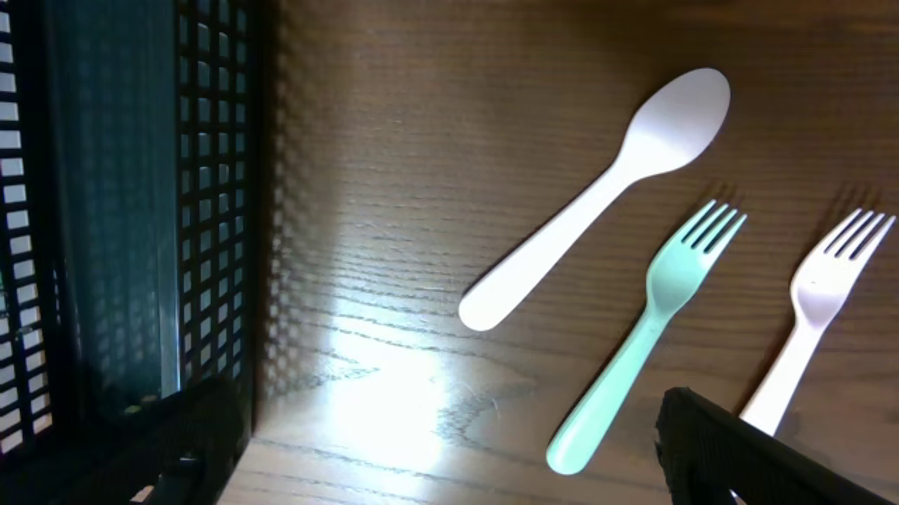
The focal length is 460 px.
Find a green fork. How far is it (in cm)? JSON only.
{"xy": [691, 251], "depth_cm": 21.3}
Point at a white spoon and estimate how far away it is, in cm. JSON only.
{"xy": [676, 124], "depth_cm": 20.0}
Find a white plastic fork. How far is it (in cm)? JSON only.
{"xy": [835, 261], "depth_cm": 20.9}
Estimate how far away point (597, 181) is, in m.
0.211
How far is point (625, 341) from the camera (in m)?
0.228
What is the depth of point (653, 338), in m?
0.223
